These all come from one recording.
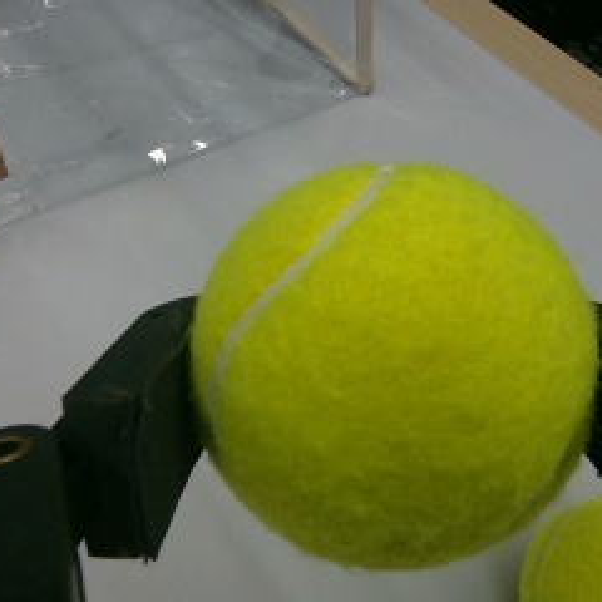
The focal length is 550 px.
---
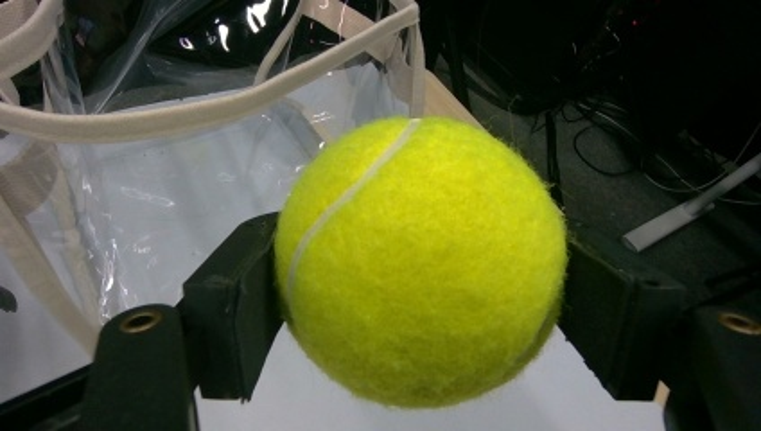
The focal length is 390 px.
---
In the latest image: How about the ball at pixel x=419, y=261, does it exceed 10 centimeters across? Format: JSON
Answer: {"value": false}
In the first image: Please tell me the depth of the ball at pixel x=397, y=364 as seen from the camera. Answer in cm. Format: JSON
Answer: {"value_cm": 6.7}
